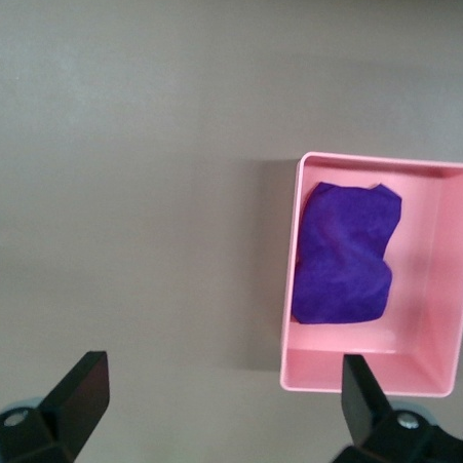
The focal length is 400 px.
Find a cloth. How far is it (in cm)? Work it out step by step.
Location: (343, 277)
Edge pixels: (340, 322), (353, 187)
Size in the image = √((353 - 340)² + (322 - 187)²) = 136 px
True size ≈ 20.9 cm
Depth = focal length · true size / size in the image = 400 · 20.9 / 136 = 61.5 cm
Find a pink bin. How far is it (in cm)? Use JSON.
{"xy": [410, 347], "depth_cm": 64.2}
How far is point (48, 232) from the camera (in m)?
0.594
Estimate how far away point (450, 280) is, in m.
0.565
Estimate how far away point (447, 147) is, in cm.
59.0
